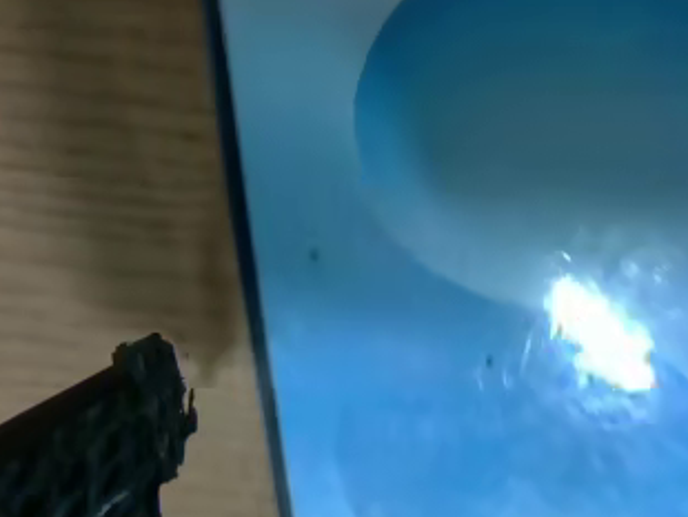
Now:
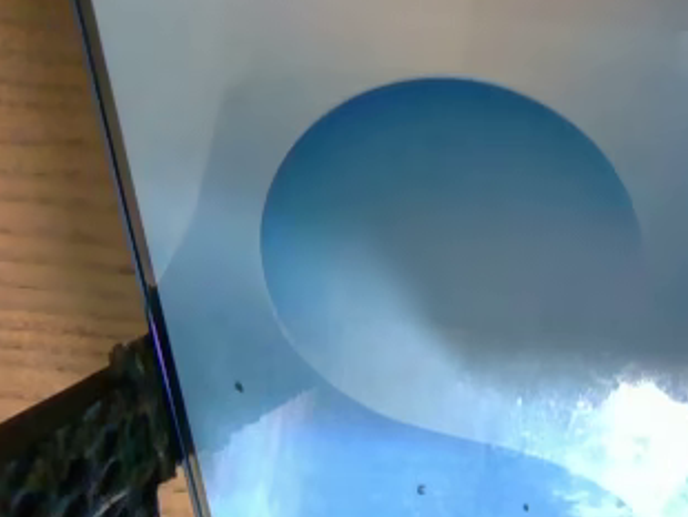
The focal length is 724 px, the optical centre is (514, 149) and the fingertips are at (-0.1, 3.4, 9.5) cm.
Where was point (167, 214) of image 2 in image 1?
[257, 58]
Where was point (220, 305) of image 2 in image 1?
[305, 160]
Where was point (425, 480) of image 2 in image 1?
[493, 354]
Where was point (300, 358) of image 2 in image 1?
[381, 222]
